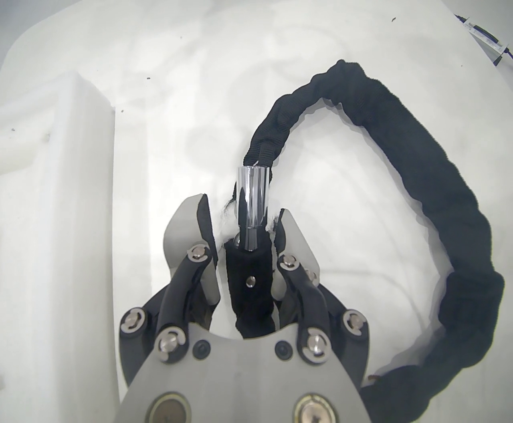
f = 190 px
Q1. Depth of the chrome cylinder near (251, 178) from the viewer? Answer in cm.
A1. 10.9

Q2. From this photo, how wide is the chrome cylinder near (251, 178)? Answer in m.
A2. 0.018

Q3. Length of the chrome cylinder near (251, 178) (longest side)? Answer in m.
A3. 0.048

